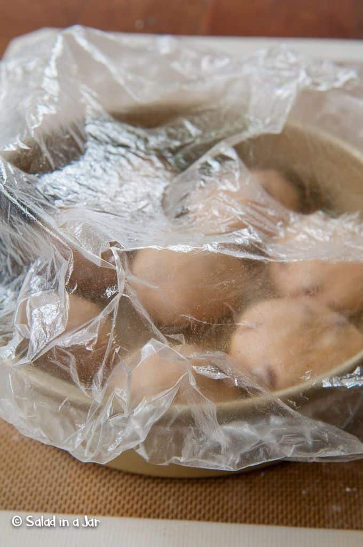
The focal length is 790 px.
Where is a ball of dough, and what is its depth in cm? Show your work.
Position in the image: (174, 375)
Endpoints: (113, 374), (233, 381)
Size in pixels = √((233 − 113)² + (381 − 374)²) = 120 px
Real size ≈ 6.6 cm
Distance = focal length × real size ÷ size in pixels = 790 × 6.6 ÷ 120 = 43.5 cm
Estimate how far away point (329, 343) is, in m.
0.456
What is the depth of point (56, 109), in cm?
52.9
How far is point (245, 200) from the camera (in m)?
0.516
